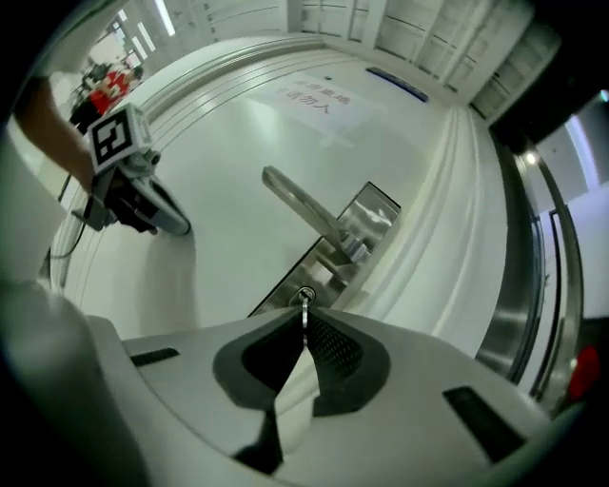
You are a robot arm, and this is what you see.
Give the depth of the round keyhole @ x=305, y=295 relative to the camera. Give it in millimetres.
174mm
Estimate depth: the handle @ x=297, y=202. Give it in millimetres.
137mm
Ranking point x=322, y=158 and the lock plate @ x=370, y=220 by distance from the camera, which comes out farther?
Point x=322, y=158
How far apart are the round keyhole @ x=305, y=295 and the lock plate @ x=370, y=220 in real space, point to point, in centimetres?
14.2cm
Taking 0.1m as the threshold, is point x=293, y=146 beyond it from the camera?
Yes
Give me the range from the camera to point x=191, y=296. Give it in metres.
0.173m
